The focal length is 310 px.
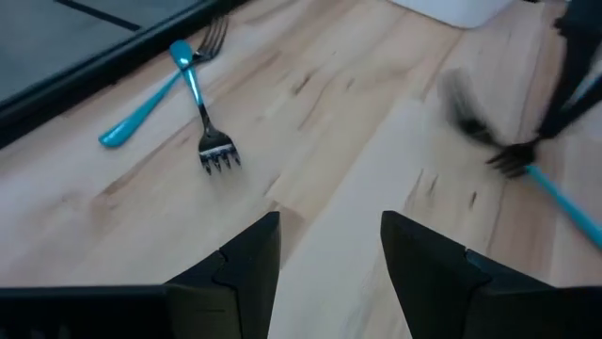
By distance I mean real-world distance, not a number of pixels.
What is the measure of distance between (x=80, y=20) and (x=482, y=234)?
2803 millimetres

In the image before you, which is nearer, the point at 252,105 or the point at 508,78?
the point at 252,105

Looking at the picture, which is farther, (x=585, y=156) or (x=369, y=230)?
(x=585, y=156)

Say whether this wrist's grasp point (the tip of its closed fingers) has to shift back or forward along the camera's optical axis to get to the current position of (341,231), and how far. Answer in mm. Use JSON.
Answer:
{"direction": "forward", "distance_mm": 78}

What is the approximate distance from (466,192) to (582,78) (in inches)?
4.10

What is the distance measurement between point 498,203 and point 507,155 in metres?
0.048

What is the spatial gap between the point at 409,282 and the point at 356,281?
90 millimetres

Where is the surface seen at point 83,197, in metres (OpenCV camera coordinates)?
(-0.147, 0.016, 0.201)

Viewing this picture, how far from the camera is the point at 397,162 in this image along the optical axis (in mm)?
222

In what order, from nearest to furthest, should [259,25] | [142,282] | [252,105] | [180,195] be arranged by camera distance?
[142,282]
[180,195]
[252,105]
[259,25]

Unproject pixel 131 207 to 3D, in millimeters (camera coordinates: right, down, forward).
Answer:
(-112, 23, 197)

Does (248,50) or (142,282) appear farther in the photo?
(248,50)

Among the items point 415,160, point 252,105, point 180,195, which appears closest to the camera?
point 180,195

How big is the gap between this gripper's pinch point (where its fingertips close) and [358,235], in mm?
83

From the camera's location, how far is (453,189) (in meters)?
0.208

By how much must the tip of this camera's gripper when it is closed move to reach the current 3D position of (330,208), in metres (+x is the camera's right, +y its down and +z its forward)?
(0.007, 0.004, 0.088)

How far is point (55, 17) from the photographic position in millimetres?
2153

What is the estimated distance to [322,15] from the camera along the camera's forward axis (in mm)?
357

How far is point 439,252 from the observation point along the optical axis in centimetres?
7.3

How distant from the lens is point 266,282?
0.082m

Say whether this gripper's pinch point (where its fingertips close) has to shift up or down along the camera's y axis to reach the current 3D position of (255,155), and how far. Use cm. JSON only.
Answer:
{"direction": "up", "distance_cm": 3.1}

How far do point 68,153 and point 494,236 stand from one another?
11.79 inches

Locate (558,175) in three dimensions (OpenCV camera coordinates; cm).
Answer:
(18.2, 0.2, 21.5)

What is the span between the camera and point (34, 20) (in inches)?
83.54

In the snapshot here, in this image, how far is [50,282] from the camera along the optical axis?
0.167 m

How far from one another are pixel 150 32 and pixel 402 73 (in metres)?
0.249

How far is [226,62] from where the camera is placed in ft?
0.972
